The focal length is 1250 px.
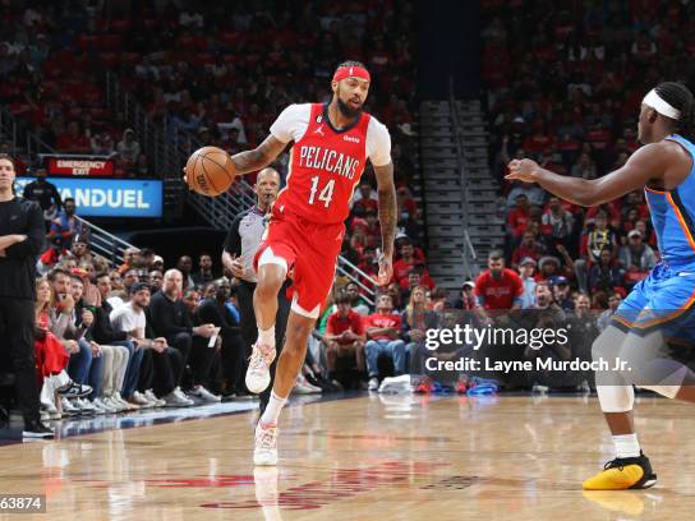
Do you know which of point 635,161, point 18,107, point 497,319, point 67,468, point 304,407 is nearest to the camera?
point 635,161

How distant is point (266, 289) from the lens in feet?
22.4

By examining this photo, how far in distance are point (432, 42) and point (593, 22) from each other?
10.9ft

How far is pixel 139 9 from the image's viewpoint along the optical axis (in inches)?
997

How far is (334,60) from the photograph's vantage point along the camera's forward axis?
25.2 m

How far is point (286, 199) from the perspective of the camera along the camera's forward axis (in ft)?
23.3

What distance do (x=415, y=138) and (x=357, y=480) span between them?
18332 millimetres

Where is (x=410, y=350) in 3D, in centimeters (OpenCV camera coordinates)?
(81, 115, 1593)

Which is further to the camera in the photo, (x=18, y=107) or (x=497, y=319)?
(x=18, y=107)

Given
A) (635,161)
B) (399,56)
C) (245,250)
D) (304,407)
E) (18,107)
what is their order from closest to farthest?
(635,161)
(245,250)
(304,407)
(18,107)
(399,56)

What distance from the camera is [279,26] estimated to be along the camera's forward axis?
25.9 metres

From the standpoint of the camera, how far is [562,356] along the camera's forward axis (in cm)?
1556

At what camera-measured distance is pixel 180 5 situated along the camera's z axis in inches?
1020

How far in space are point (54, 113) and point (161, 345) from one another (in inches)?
394

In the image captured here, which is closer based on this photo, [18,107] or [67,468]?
[67,468]

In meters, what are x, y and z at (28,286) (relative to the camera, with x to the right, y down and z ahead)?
(-2.25, 0.19, 8.81)

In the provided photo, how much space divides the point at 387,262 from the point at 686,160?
7.04 ft

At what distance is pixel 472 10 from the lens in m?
26.3

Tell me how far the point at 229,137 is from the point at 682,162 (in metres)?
16.6

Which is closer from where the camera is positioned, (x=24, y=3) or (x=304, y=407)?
(x=304, y=407)

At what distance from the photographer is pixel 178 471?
21.8 ft

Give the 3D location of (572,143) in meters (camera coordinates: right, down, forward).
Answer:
(4.09, -2.12, 22.68)

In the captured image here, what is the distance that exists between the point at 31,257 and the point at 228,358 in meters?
5.86
